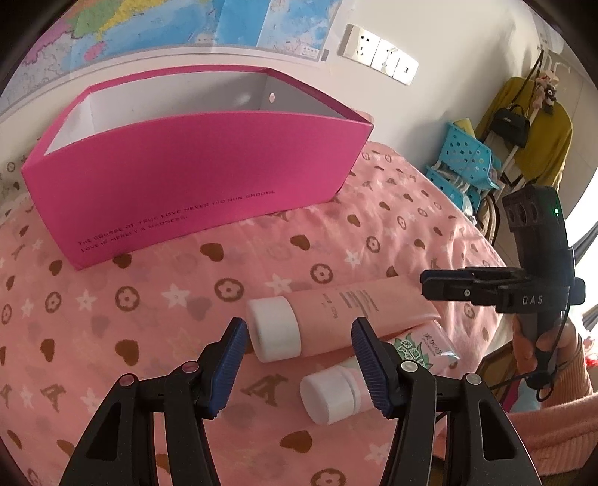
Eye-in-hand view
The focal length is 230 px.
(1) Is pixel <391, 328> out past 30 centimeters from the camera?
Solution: no
